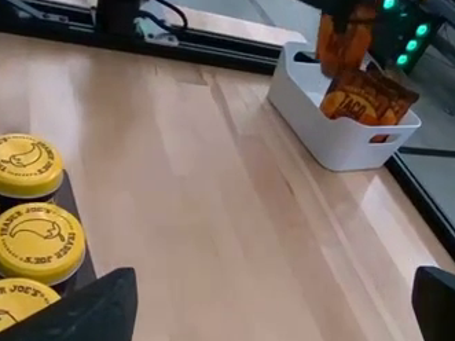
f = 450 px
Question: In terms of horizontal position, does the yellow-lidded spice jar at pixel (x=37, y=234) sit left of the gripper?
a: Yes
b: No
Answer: a: Yes

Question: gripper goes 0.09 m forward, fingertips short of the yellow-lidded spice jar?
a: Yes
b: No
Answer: a: Yes

